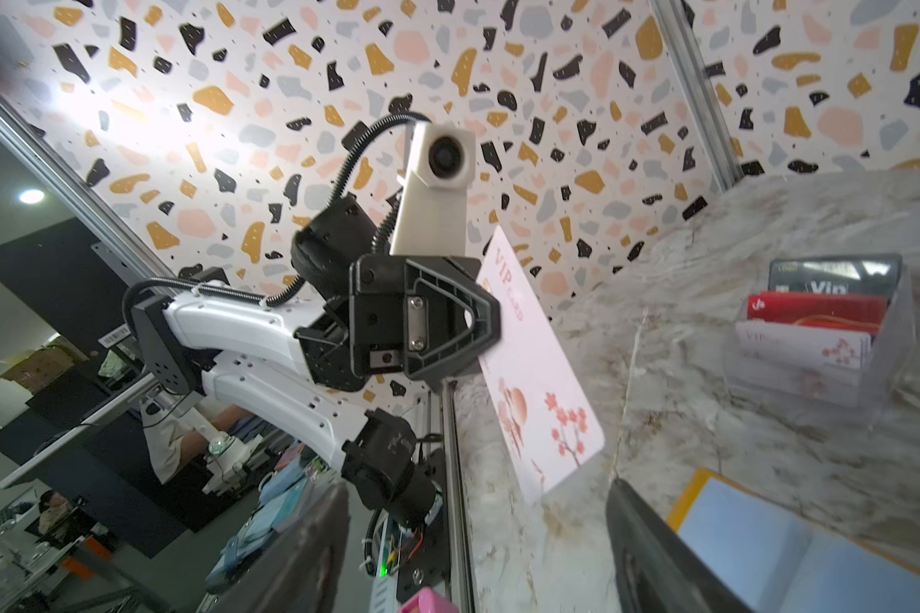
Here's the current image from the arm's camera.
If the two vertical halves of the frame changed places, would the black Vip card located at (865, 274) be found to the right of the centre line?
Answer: No.
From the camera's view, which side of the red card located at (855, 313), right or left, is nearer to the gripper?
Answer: Left.
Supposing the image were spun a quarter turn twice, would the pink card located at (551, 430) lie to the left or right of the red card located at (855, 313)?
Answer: Right.
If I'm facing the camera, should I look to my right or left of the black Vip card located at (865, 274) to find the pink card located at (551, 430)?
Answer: Right.
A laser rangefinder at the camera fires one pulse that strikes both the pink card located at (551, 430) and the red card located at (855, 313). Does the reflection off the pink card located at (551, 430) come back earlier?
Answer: Yes.
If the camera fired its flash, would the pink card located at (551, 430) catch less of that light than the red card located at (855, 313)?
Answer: No.
